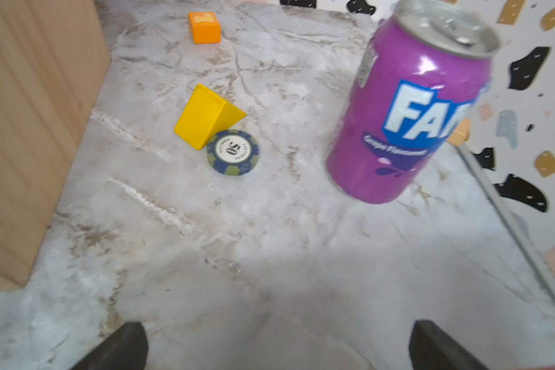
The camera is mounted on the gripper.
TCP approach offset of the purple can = 3.1 inches
